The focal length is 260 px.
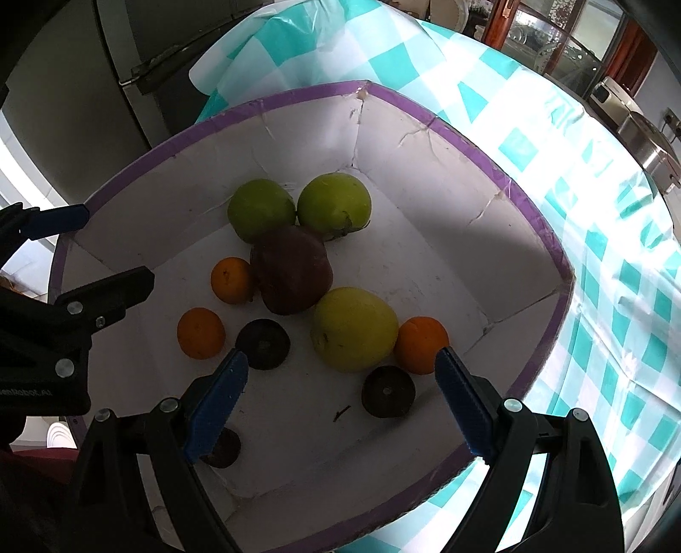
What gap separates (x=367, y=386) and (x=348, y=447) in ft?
0.18

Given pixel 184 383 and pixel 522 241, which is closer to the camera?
pixel 522 241

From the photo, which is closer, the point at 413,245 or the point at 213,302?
the point at 213,302

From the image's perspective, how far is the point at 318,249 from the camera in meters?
0.19

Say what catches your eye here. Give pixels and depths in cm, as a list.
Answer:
- small dark fruits (388, 392): 17.7 cm
- orange (422, 346): 18.0 cm

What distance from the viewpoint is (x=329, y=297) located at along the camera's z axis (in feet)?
0.59

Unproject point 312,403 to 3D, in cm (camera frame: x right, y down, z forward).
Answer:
(-2.3, 9.6, 19.2)

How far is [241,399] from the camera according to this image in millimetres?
188

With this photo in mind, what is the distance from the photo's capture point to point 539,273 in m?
0.15

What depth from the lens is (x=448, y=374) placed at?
9.5 centimetres

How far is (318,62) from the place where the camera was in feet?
0.62

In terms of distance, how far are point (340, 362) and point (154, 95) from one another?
48.3 centimetres

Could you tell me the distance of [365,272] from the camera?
0.24 metres

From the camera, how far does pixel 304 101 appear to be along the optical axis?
18.2cm

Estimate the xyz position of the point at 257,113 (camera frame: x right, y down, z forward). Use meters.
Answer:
(-0.068, -0.137, 0.172)

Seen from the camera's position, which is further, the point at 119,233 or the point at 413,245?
the point at 413,245

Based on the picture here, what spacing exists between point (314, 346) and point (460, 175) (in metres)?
0.18

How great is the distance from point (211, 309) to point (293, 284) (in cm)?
9.4
